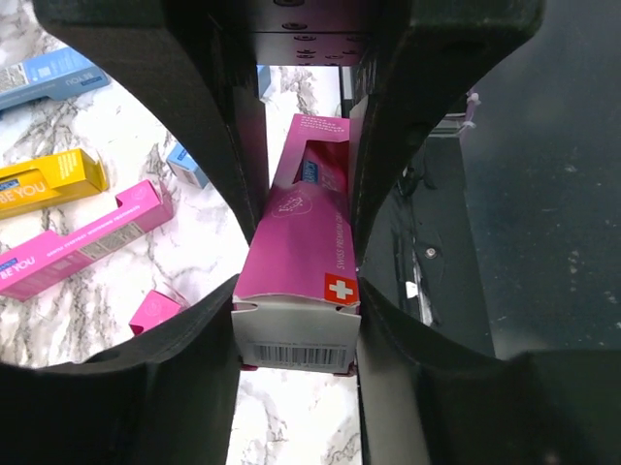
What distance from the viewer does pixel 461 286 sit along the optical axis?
368 mm

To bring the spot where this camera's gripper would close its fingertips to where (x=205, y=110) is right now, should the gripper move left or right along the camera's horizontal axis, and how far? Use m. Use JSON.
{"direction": "left", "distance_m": 0.019}

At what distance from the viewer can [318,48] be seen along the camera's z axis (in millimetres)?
122

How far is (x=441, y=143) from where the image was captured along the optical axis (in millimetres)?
423

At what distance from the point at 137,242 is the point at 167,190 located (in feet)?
0.206

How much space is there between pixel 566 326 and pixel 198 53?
0.404 metres

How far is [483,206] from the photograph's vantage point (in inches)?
15.70

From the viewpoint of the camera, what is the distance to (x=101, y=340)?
34.4cm

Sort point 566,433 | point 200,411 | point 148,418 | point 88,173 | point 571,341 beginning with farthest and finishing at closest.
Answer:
point 88,173 → point 571,341 → point 200,411 → point 148,418 → point 566,433

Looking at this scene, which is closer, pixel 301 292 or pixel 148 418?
pixel 148 418

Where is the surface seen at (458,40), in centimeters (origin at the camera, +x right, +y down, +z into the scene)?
(2.4, -3.3, 6.2)

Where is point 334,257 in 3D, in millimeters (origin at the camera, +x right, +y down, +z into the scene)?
(6, 6, 116)

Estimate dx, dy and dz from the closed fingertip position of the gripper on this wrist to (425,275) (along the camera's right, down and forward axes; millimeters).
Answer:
(116, 19, 221)

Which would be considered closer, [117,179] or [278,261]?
[278,261]

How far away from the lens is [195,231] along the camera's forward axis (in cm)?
38.4

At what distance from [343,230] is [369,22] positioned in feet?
0.206

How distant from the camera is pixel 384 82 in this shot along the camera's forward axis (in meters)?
0.078

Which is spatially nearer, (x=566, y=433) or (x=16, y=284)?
(x=566, y=433)

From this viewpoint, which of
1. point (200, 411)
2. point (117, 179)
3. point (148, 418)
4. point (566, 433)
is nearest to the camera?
point (566, 433)

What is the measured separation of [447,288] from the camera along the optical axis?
367mm

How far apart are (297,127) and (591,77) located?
0.456 metres

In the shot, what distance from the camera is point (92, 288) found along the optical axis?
361 millimetres

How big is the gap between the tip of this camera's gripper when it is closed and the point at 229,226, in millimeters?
252

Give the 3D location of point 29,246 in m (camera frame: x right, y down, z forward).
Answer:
(-0.253, 0.008, 0.336)

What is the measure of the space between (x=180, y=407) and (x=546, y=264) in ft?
1.304

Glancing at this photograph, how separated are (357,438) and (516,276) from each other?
0.710 feet

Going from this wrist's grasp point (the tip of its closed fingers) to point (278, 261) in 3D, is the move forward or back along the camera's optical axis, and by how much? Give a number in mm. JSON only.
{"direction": "back", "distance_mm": 37}
